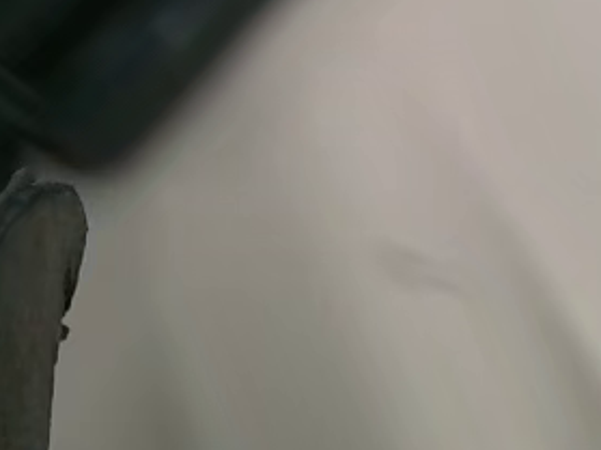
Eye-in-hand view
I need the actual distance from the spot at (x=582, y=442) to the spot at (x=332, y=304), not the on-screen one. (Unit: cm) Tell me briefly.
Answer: About 5.2 cm.
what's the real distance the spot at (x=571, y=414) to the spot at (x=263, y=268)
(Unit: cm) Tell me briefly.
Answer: Close to 6.5 cm.
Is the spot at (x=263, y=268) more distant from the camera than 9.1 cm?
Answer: Yes
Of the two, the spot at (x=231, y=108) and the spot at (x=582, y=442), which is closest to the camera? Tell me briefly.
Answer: The closer one is the spot at (x=582, y=442).
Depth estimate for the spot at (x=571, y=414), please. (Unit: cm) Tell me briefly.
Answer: It's 14.8 cm away.
